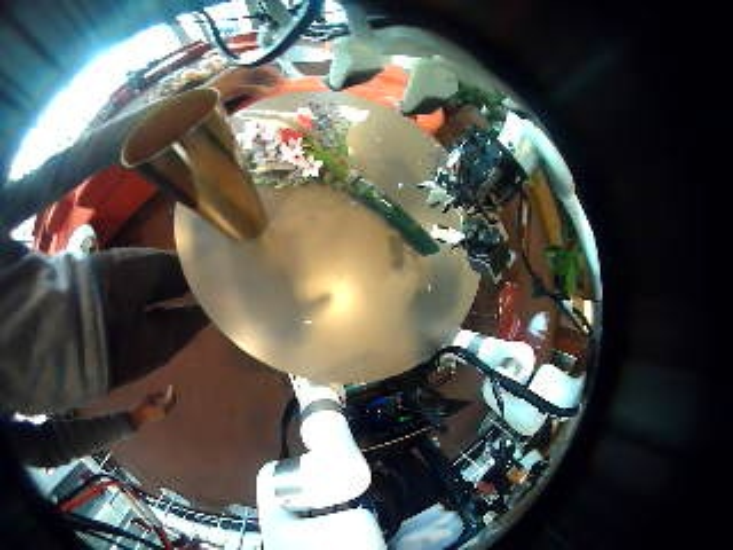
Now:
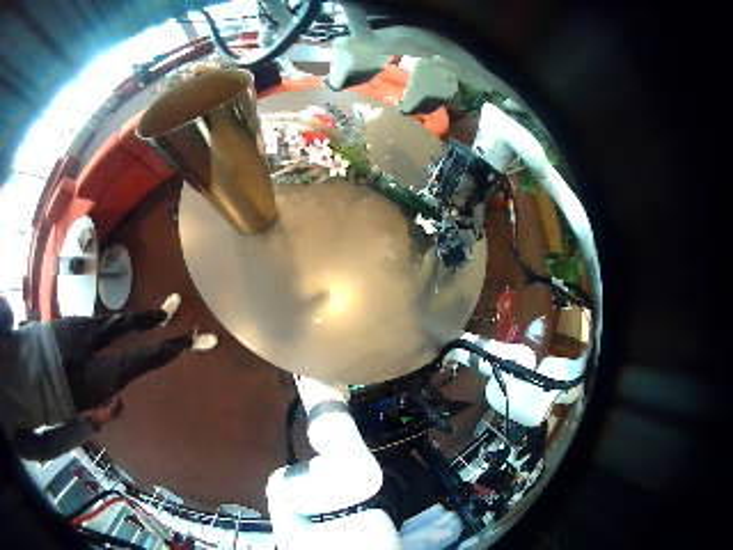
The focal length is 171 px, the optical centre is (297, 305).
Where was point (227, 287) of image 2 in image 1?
[222, 292]
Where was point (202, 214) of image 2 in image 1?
[195, 223]
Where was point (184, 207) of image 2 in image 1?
[178, 217]
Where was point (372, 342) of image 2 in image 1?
[364, 342]
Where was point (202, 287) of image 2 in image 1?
[198, 292]
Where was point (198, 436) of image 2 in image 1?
[201, 436]
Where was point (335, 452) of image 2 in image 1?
[325, 449]
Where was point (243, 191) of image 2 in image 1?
[230, 203]
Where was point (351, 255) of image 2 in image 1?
[341, 257]
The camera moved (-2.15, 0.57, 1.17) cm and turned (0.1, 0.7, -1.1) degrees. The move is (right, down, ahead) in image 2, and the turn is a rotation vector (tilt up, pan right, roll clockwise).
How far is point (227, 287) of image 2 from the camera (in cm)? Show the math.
In image 1: (222, 292)
Lens distortion: small
Corrected for the turn = (222, 292) rotated by (-0.1, -0.7, 1.1) degrees = (220, 291)
Disparity in x = 220 - 227 = -7 px, too small to triangulate
Estimated depth ≈ 34.0 cm
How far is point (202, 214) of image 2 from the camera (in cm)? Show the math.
In image 1: (195, 223)
Lens distortion: too large to triangulate
Estimated depth ≈ 32.1 cm
